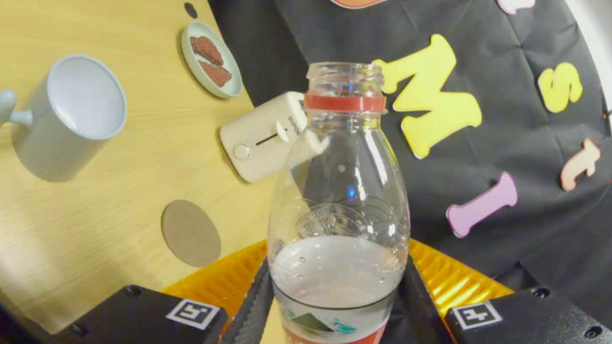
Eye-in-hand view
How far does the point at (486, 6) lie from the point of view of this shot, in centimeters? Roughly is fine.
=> Roughly 68 centimeters
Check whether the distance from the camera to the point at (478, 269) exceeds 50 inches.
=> No
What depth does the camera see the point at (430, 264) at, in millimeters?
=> Roughly 111 millimeters
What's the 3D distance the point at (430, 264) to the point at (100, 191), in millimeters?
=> Roughly 289 millimeters
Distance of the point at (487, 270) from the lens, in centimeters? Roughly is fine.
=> Roughly 92 centimeters
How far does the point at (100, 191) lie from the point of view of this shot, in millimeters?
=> Roughly 233 millimeters
